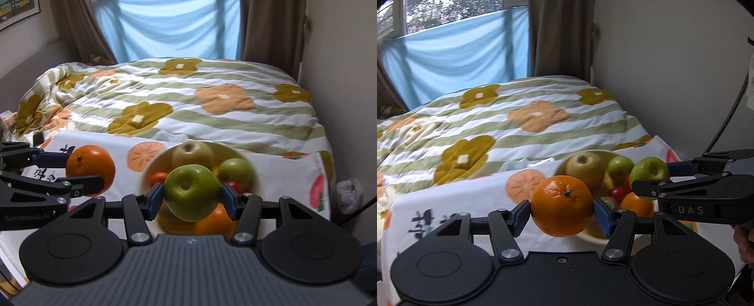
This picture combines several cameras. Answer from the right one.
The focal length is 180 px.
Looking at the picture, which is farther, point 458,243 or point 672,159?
point 672,159

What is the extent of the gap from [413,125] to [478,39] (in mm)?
843

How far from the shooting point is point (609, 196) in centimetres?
29.6

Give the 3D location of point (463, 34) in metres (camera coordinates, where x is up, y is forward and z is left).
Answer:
(1.020, 0.930, 0.784)

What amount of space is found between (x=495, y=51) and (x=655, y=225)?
5.131 ft

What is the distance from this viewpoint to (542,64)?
1.25 metres

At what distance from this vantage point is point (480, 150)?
0.65 m

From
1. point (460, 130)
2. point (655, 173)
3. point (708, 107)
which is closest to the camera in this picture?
point (655, 173)

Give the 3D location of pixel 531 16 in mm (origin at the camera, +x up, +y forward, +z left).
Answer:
(1112, 961, 236)

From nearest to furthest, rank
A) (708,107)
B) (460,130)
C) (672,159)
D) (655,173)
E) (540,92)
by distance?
(655,173)
(672,159)
(708,107)
(460,130)
(540,92)

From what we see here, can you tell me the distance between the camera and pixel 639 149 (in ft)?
1.40

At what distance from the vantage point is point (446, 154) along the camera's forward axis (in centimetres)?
64.0

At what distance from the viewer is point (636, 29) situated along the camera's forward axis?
751mm

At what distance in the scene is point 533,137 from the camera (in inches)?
28.28

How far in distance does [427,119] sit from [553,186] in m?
1.08

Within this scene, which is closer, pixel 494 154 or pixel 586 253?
pixel 586 253

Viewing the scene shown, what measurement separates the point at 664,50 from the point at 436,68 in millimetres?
1626

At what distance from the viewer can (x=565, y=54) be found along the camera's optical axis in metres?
1.25

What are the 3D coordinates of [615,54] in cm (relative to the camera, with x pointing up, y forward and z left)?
(76.0, 101.2, -37.0)

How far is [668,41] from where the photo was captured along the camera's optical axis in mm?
603

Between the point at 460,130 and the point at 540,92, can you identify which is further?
the point at 540,92

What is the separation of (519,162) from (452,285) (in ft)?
1.67

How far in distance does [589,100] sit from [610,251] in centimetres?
99.3
